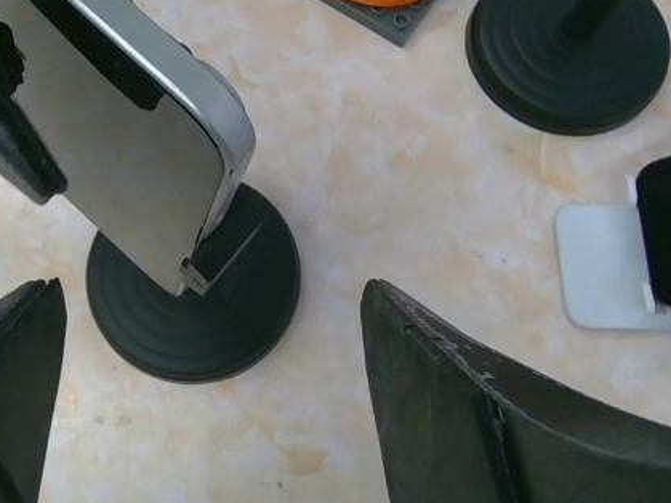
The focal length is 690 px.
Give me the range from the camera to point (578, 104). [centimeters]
40.3 centimeters
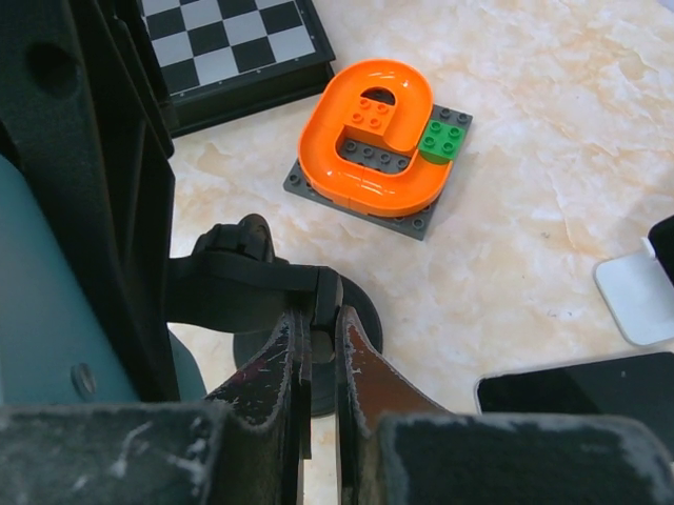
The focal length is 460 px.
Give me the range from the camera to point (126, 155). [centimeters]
11.1 centimeters
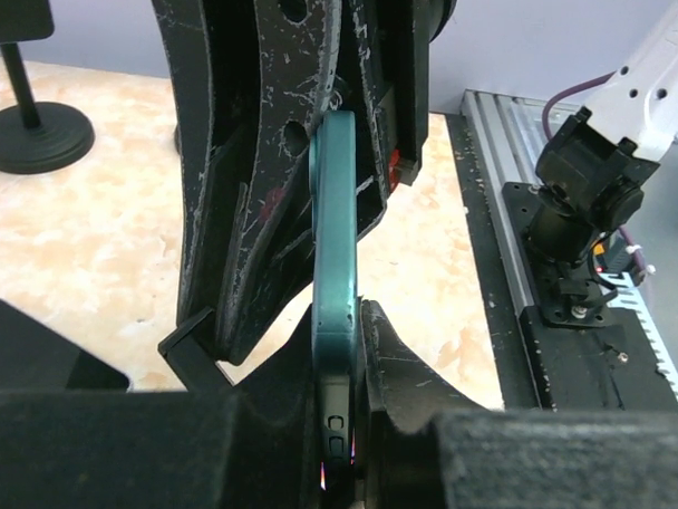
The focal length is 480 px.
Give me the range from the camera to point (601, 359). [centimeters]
42.5 centimeters
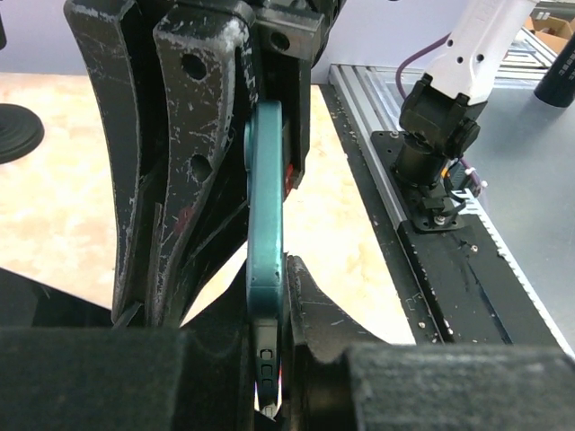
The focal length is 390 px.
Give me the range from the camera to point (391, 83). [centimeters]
74.2 centimeters
